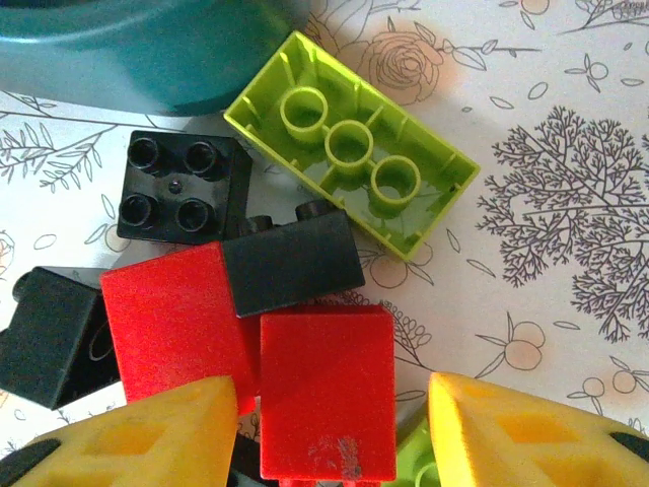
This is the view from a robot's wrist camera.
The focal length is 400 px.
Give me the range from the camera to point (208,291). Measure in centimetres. I'd estimate 9.5 cm.
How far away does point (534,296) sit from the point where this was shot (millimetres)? Roughly 121 mm.
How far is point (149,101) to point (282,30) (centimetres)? I'd say 4.2 cm.
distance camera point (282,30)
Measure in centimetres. It's 10.8 cm away.
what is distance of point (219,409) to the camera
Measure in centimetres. It's 8.1 cm away.
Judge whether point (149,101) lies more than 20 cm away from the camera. no
